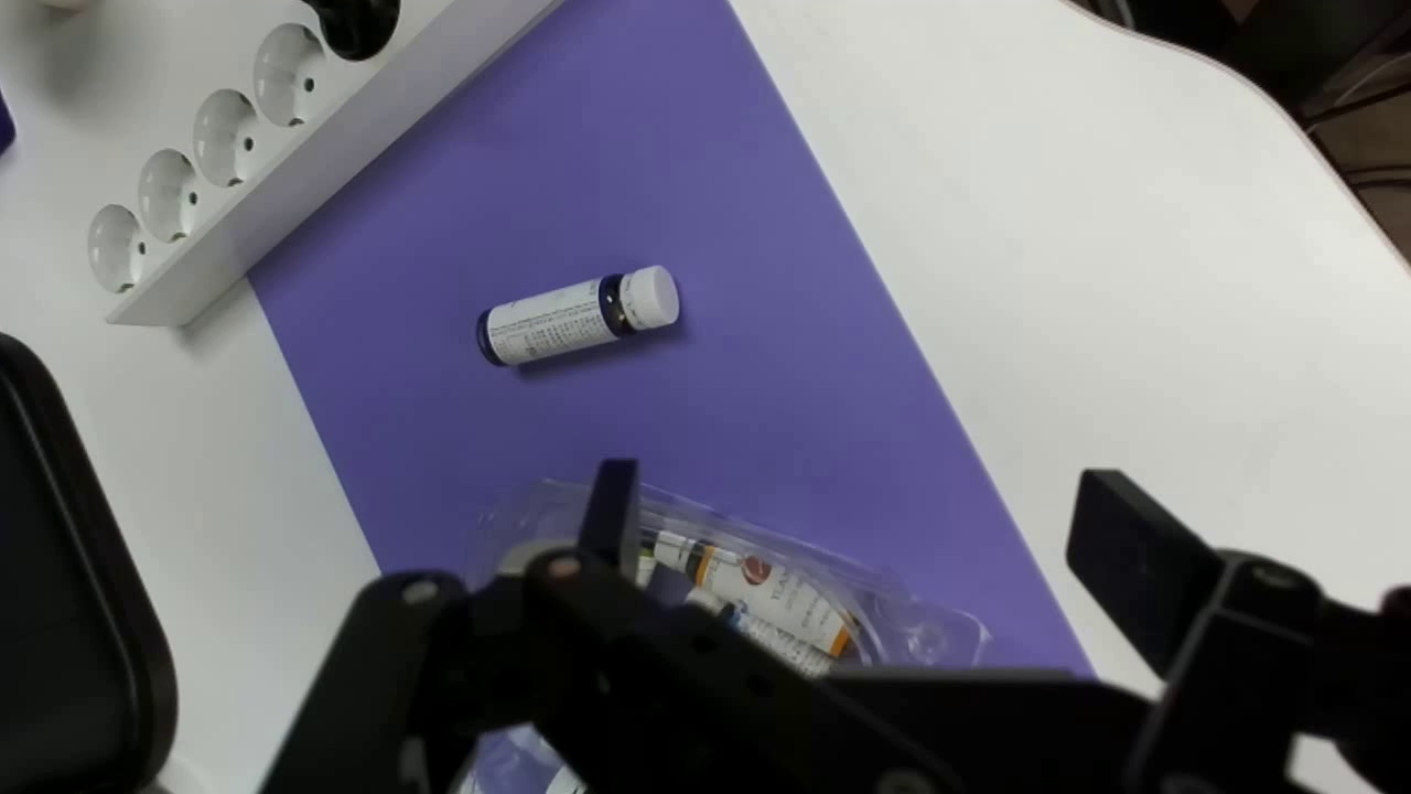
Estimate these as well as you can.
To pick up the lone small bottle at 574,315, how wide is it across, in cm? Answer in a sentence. The true width of the lone small bottle at 574,315 is 2.4 cm.
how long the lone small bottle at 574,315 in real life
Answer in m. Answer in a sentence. The true length of the lone small bottle at 574,315, not its pixel size, is 0.080 m.
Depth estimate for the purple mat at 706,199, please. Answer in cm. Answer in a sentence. The camera is separated from the purple mat at 706,199 by 30.0 cm.
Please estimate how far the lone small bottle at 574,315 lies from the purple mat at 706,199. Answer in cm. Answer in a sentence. Measured point to point, the lone small bottle at 574,315 and the purple mat at 706,199 are 6.5 cm apart.
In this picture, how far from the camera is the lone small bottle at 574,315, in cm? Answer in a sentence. Seen from the camera, the lone small bottle at 574,315 lies at a depth of 29.5 cm.
